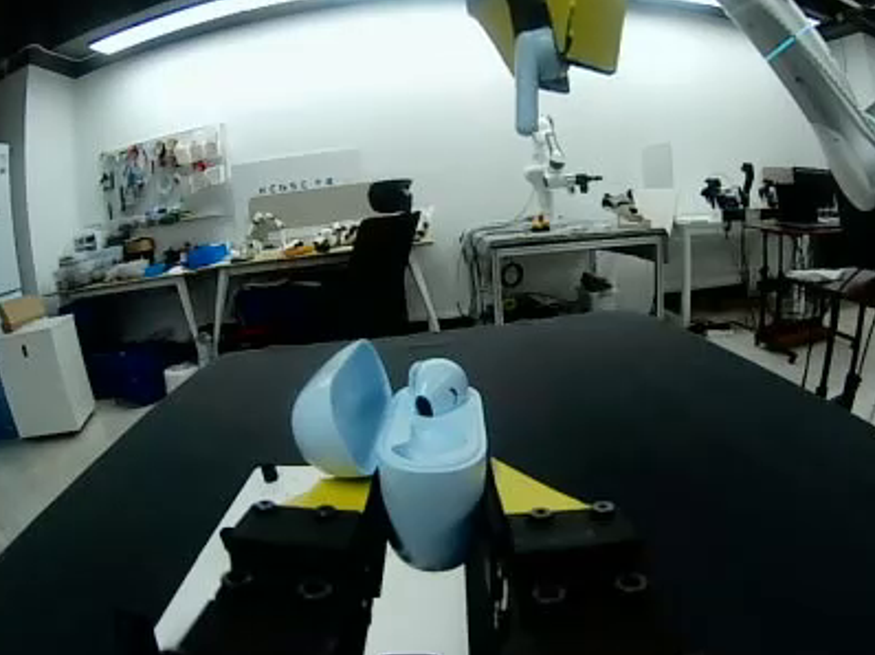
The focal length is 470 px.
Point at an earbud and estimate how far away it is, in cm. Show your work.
Position in the image: (436, 379)
Edge pixels: (410, 387), (467, 387)
Size in the image = 467 − 410 = 57 px
Real size ≈ 1.5 cm
Depth = focal length × real size ÷ size in the image = 470 × 1.5 ÷ 57 = 12.4 cm
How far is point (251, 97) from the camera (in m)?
2.907
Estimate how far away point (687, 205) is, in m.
3.050
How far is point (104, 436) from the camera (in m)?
1.890
